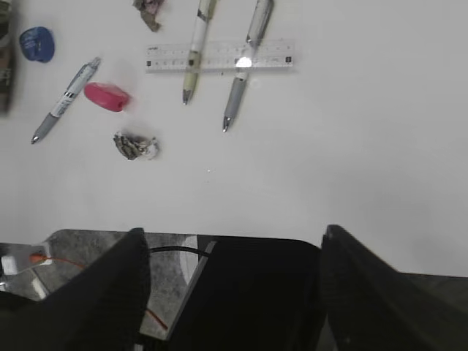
- How far would the fingers have to move in a straight line to touch the ruler located at (275,54)?
A: 25 centimeters B: 36 centimeters C: 52 centimeters
- A
- Along the approach direction, how far must the gripper still advance to reach the pink sharpener located at (110,96)?
A: 28 centimeters B: 117 centimeters C: 57 centimeters
- A
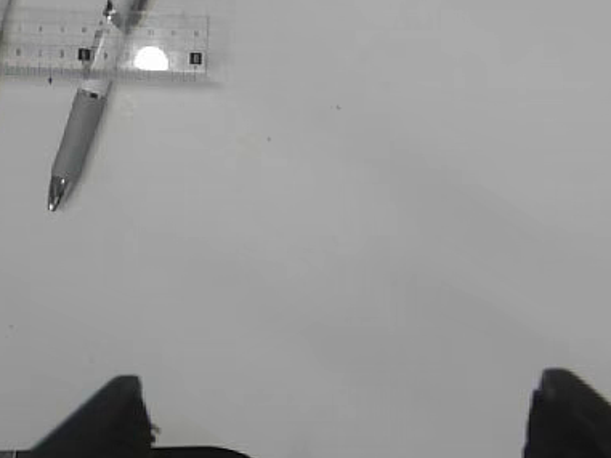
- How far would the fingers have to move in a straight line to touch the ruler located at (47,44)?
A: 10 centimeters B: 17 centimeters C: 28 centimeters
- C
